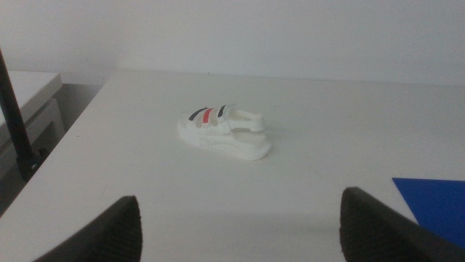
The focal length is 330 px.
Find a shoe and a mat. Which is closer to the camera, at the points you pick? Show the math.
Shoe: pixel (224, 132), depth: about 39.7 cm
Mat: pixel (435, 200), depth: about 35.1 cm
Compare the depths: 35.1 < 39.7
Closer to the camera: mat
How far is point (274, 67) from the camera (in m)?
0.628
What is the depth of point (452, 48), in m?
0.604
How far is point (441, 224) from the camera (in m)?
0.321
